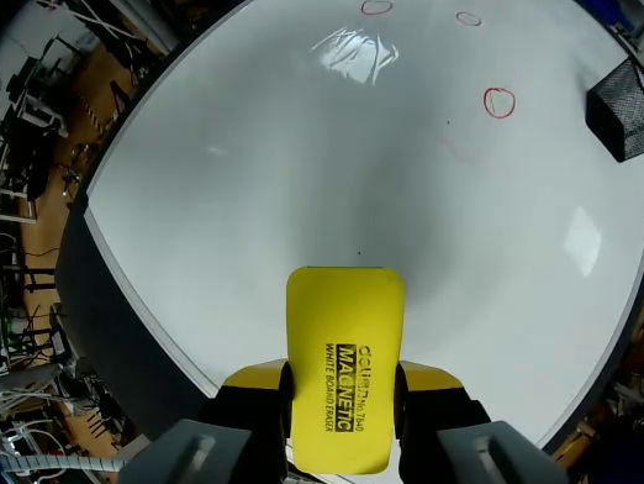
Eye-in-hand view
Pixel <375, 284> — depth?

0.094 m

What's nearer the camera in this picture, pixel <381, 289> or pixel <164, 362>?

pixel <381, 289>

Give the 3D distance separating pixel <260, 191> and pixel <251, 66>.

0.133 m

For this image, determine the depth of pixel <251, 66>.

0.199 m

Report the depth value at pixel <302, 138>.

0.184 m

What's the distance to pixel <260, 191> from the camera position?

0.185 m

Depth reading at pixel <304, 217>?

0.178 m

